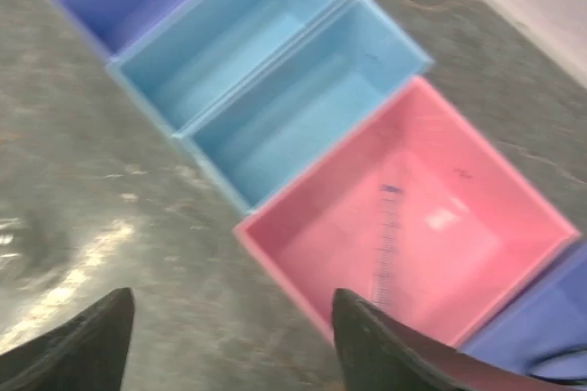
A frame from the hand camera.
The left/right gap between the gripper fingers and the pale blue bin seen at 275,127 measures 1.4 inches to the right.
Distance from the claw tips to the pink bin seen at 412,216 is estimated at 10.3 inches.
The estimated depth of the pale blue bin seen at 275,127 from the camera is 14.9 inches.
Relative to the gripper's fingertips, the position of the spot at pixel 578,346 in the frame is lower.
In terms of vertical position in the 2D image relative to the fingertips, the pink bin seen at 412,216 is further up.
